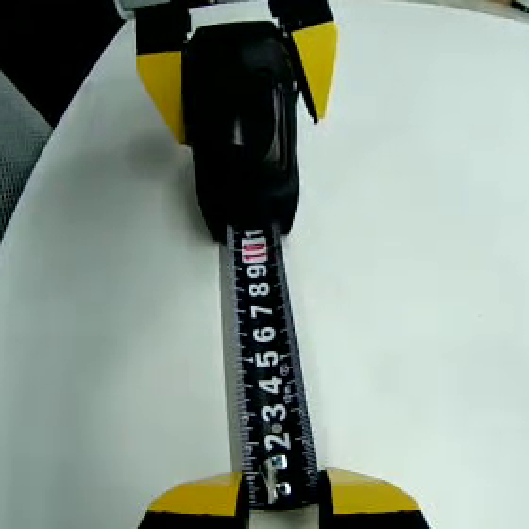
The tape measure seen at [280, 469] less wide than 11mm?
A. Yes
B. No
B
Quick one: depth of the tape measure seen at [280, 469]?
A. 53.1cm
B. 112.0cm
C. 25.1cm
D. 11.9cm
D
